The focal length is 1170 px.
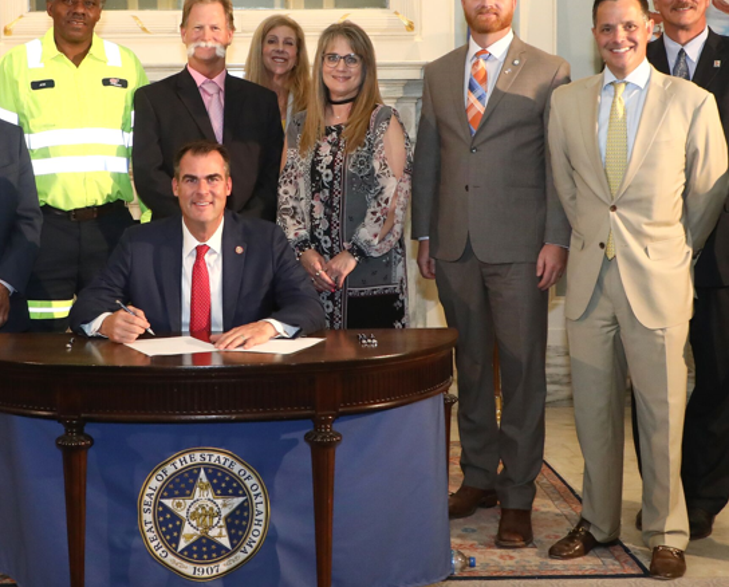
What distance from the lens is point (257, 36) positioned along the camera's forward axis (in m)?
4.36

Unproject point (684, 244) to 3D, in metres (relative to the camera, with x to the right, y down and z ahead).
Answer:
(0.95, -0.15, 3.56)

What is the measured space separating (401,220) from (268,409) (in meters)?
1.20

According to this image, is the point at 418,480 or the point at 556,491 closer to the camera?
the point at 418,480

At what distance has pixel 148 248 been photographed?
3281 mm

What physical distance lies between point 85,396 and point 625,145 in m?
1.73

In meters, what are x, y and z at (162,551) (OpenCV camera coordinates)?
(-0.51, 0.66, 3.00)

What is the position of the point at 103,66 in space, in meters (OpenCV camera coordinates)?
(-0.91, -0.79, 4.00)

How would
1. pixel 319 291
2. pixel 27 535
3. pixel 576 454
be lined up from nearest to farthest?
pixel 27 535, pixel 319 291, pixel 576 454

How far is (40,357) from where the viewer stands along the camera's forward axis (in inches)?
115

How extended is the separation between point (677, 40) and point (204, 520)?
2.20 metres

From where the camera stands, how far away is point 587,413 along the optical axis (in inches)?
145

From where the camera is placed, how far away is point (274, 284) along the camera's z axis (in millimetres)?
3345

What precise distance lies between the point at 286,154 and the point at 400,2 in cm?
222

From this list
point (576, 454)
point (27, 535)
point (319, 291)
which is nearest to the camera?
point (27, 535)

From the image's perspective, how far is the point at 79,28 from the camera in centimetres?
391

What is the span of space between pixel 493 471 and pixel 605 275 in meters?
0.89

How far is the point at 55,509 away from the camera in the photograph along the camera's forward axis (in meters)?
2.99

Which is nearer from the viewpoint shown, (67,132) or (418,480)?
(418,480)

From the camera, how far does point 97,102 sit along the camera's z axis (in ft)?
13.0

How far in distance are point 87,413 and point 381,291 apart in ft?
4.38

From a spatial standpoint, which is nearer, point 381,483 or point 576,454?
point 381,483

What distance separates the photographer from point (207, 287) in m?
3.30
